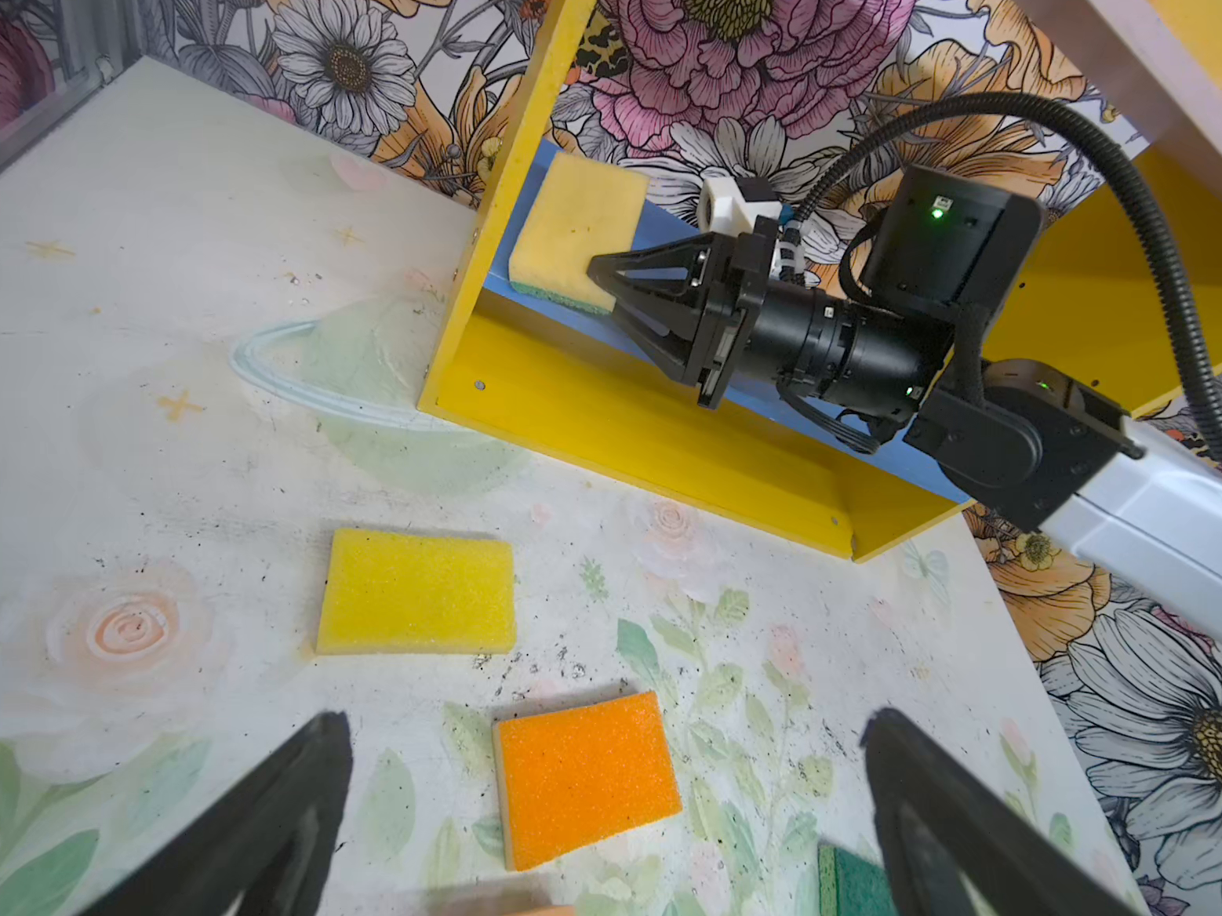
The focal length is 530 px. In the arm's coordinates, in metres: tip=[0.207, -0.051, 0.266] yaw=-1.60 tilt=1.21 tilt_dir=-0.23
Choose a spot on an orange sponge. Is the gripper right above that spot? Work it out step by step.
Orange sponge: pixel (585, 762)
Going straight down, the gripper lands at: (363, 856)
Offset right in the image ≈ 0.115 m
Offset up in the image ≈ 0.045 m
Image right, in the arm's axes = (cos(yaw), sin(yaw)) = (cos(-1.60), sin(-1.60)) = (-0.029, -1.000)
Image up, in the arm's axes = (-sin(yaw), cos(yaw)) = (1.000, -0.029)
Move = offset right × image right + offset up × image up = 0.115 × (-0.029, -1.000) + 0.045 × (1.000, -0.029) = (0.042, -0.116) m
Goal = tip + move = (0.207, -0.051) + (0.042, -0.116) = (0.249, -0.167) m
Length of the move = √(0.042² + (-0.116)²) = 0.123 m
Lined up (within 0.02 m)? 0.123 ≥ 0.02, so no
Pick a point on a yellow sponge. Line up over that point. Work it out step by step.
Yellow sponge: pixel (418, 592)
Going straight down, the gripper lands at: (363, 856)
Offset right in the image ≈ -0.005 m, ignoring height (the point only appears right of the landing spot because of the viewpoint)
Offset up in the image ≈ 0.124 m
Image right, in the arm's axes = (cos(yaw), sin(yaw)) = (cos(-1.60), sin(-1.60)) = (-0.029, -1.000)
Image up, in the arm's axes = (-sin(yaw), cos(yaw)) = (1.000, -0.029)
Move = offset right × image right + offset up × image up = -0.005 × (-0.029, -1.000) + 0.124 × (1.000, -0.029) = (0.124, 0.001) m
Goal = tip + move = (0.207, -0.051) + (0.124, 0.001) = (0.331, -0.050) m
Length of the move = √(0.124² + 0.001²) = 0.124 m
Lined up to begin with (within 0.02 m)? 0.124 ≥ 0.02, so no
